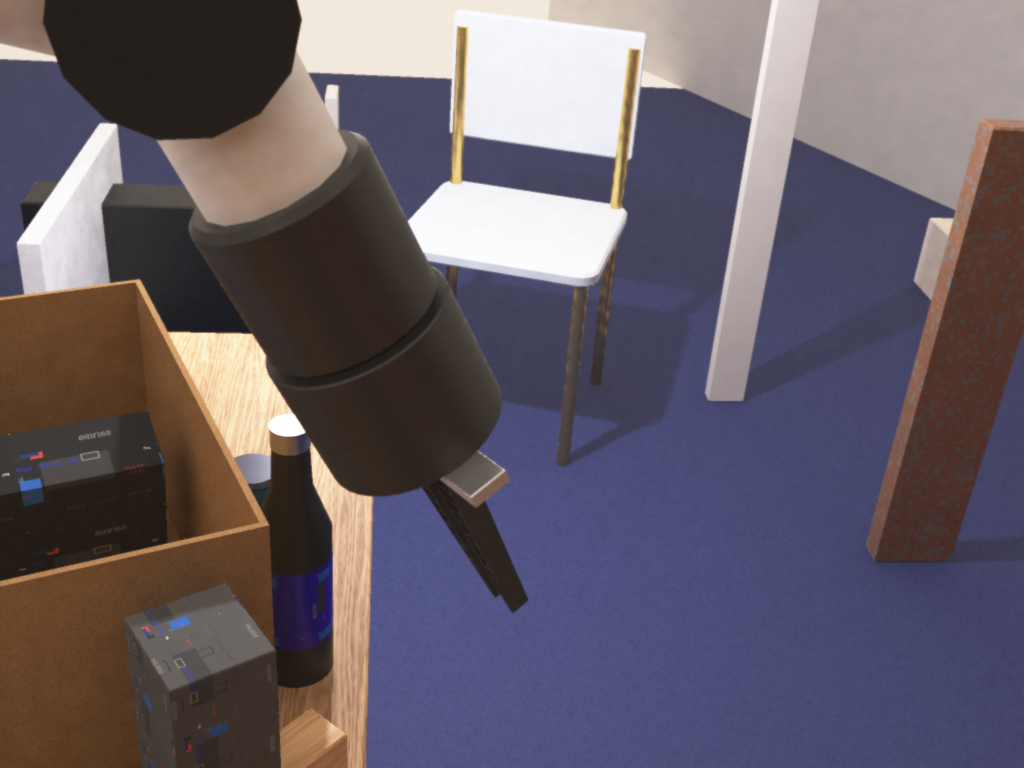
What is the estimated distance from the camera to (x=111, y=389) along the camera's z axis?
3.647ft

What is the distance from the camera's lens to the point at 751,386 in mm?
2960

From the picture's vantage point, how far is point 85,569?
2.384 ft

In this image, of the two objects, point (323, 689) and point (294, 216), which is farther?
point (323, 689)

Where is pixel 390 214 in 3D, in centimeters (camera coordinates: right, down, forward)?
(-4.2, -5.9, 41.1)

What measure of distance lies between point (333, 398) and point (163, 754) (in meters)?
0.395

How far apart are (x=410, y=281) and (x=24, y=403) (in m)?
0.778

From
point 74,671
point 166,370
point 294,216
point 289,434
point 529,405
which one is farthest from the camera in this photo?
point 529,405

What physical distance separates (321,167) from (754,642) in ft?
6.203

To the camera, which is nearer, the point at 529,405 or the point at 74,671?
the point at 74,671

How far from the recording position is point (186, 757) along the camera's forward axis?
696 millimetres

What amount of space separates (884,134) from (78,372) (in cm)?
384.6

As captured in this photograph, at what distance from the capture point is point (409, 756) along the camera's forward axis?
185.0cm

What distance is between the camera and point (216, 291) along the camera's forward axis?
2.827 metres

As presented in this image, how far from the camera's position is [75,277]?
248.4 centimetres

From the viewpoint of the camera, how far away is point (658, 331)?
10.468 ft

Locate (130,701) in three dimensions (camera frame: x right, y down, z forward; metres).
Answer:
(-0.255, 0.212, 0.791)

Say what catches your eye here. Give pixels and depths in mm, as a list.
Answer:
- bottle [298, 560]: 892 mm
